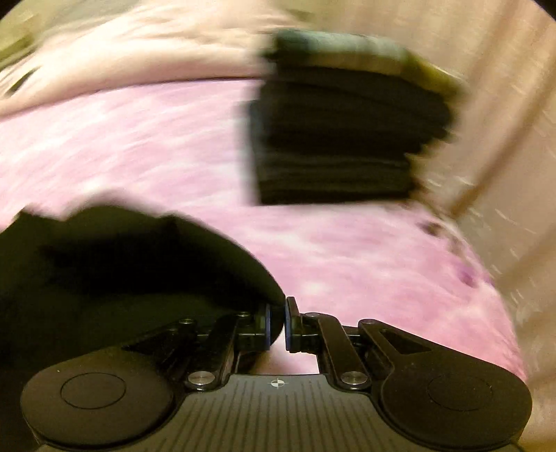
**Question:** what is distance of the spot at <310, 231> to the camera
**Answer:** 36.3 cm

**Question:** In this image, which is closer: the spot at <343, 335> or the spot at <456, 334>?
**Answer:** The spot at <343, 335>

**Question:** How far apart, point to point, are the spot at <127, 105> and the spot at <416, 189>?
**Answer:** 67.6 cm

